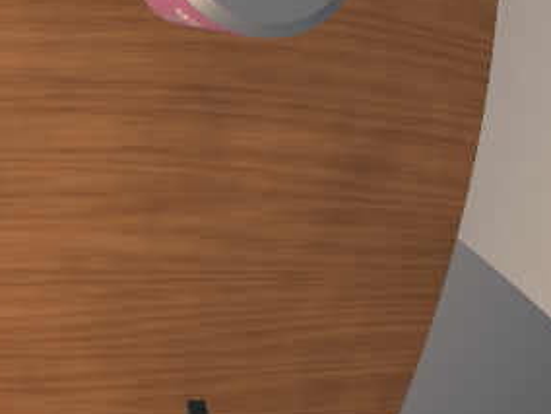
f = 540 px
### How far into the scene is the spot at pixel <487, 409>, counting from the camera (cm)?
136.2 centimetres.

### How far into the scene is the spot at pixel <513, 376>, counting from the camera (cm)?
134.0 centimetres.

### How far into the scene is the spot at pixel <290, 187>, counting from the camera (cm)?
30.0 centimetres.

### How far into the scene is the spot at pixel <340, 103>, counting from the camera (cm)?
29.1 centimetres.

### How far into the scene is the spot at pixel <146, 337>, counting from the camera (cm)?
30.8 centimetres.

